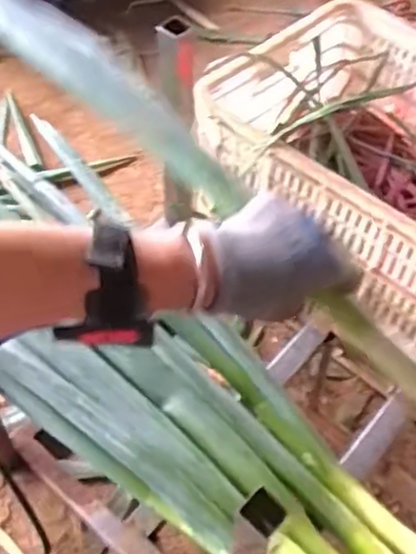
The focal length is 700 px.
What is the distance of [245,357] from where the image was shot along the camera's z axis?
68.6cm

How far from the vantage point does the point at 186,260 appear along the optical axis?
0.43 meters

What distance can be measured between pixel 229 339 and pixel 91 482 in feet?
1.00

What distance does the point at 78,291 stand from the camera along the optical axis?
0.40m

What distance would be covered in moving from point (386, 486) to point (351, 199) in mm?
349

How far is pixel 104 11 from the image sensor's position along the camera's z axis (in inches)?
59.15

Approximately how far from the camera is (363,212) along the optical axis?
78.5cm

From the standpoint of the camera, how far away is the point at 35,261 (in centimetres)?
39.3

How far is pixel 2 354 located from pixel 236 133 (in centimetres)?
40.5

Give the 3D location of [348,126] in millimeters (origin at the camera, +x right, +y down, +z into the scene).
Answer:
(211, -228, 1051)

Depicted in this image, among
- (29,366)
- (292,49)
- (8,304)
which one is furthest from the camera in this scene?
(292,49)

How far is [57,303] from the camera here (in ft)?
1.32

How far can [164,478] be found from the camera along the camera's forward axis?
597mm

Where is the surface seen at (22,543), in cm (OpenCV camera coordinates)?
(-21.6, 30.9, 81.7)

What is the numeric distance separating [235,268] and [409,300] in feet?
1.47

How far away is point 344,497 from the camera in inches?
25.27

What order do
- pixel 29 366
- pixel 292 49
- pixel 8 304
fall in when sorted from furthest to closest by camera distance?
pixel 292 49, pixel 29 366, pixel 8 304

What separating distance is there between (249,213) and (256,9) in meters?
1.19

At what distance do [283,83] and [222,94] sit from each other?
13.1cm

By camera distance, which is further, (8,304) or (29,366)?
(29,366)

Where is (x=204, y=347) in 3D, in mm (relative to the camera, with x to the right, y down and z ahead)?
(-4, 70, 696)

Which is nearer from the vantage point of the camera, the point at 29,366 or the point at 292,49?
the point at 29,366
